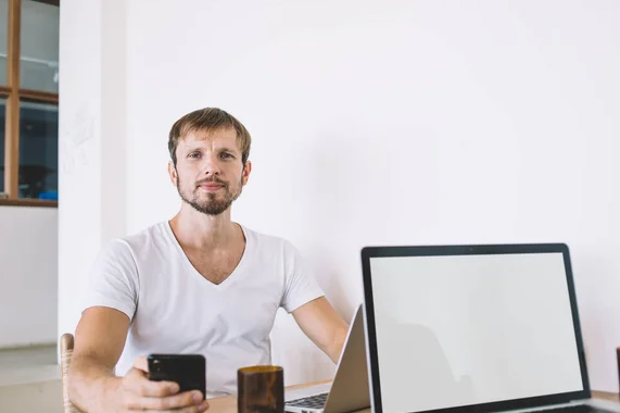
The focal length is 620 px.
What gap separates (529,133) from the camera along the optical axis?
128cm

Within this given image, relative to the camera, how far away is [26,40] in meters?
3.61

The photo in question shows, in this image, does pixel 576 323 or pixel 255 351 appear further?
pixel 255 351

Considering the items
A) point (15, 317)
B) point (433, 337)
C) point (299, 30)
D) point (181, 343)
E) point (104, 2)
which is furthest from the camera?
point (15, 317)

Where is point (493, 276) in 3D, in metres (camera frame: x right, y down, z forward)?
(0.31, 0.12, 1.05)

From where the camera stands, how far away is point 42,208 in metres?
3.49

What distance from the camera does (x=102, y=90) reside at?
2.73 metres

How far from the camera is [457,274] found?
101 cm

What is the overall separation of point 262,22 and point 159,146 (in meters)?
0.76

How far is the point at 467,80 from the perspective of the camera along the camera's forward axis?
1378 millimetres

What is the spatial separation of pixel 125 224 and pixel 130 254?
1.35 meters

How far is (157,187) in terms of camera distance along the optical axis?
2.46 meters

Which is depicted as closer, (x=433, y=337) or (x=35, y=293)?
(x=433, y=337)

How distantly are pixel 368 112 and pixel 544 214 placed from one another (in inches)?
21.6

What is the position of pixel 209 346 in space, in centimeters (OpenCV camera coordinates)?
(-24, 34, 149)

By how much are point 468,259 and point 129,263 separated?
2.59 feet

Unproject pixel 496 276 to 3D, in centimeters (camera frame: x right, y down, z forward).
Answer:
(32, 12, 105)

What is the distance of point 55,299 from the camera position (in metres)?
3.52

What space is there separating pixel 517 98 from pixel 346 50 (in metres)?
0.54

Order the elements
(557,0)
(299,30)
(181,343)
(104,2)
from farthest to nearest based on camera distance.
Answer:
(104,2)
(299,30)
(181,343)
(557,0)

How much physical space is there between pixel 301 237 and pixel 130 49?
1439 millimetres

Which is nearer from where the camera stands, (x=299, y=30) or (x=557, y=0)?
(x=557, y=0)

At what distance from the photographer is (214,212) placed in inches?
62.4
